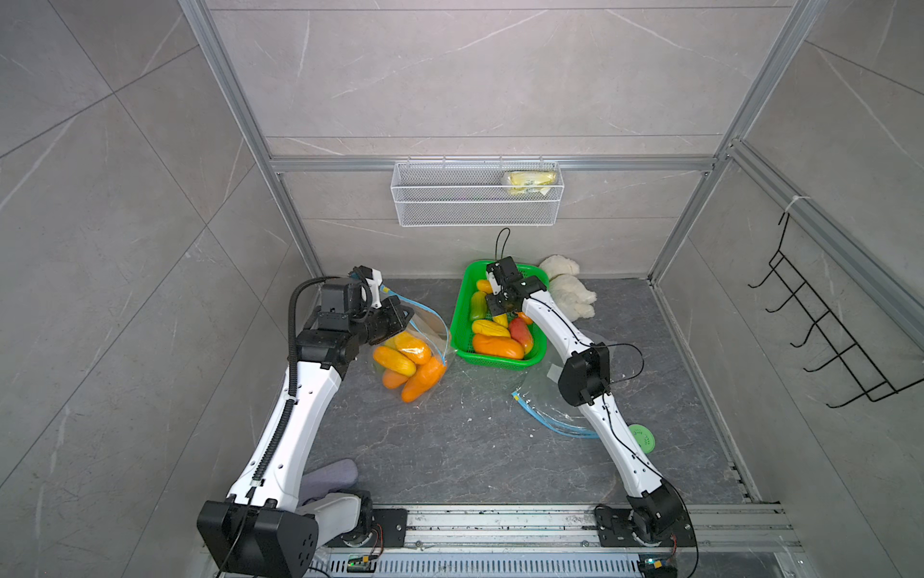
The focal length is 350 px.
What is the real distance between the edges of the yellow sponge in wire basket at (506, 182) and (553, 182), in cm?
11.6
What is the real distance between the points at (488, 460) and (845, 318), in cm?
76.6
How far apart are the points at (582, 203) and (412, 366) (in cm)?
68.1
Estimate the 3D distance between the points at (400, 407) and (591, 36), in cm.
96.3
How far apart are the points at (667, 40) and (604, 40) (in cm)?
13.7
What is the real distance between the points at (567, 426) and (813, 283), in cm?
59.0
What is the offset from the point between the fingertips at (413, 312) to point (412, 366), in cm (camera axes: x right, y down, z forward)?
-2.3, 13.7, 12.4
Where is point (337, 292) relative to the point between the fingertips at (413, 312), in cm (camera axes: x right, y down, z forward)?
-8.3, -3.4, -21.2
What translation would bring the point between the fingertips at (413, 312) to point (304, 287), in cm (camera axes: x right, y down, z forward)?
-15.7, -4.4, -16.4
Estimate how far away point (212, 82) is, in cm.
76.9
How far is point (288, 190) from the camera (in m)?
1.005
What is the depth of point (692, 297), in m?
1.079
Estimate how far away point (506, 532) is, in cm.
76.2
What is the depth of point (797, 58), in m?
0.740
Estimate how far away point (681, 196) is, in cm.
103.1
